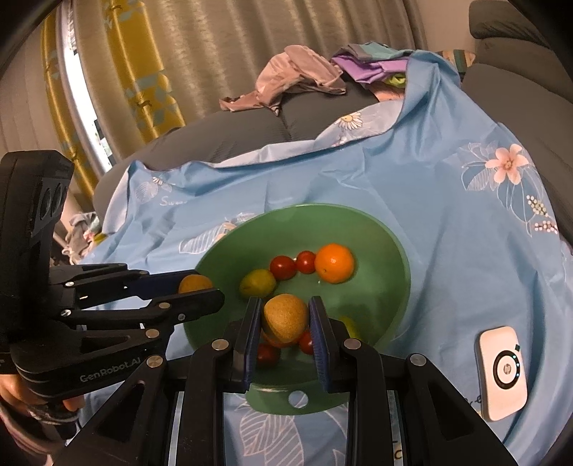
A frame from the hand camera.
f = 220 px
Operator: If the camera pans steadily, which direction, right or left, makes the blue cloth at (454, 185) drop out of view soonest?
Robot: left
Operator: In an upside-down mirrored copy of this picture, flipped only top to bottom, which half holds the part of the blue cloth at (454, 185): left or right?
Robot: right
